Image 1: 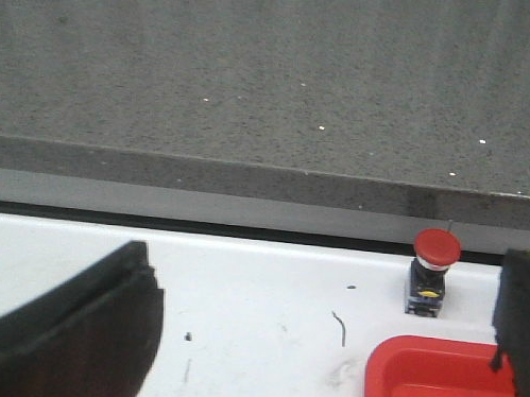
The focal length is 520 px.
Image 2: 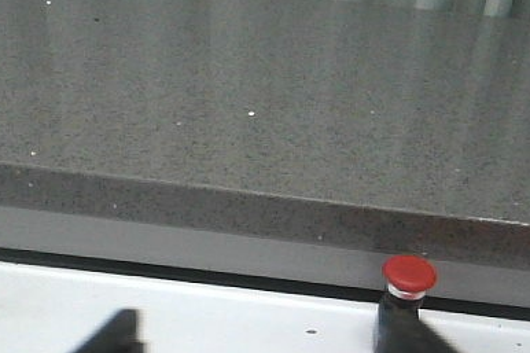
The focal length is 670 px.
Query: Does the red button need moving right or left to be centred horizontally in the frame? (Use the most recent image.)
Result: left
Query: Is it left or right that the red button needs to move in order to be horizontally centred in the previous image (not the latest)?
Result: left
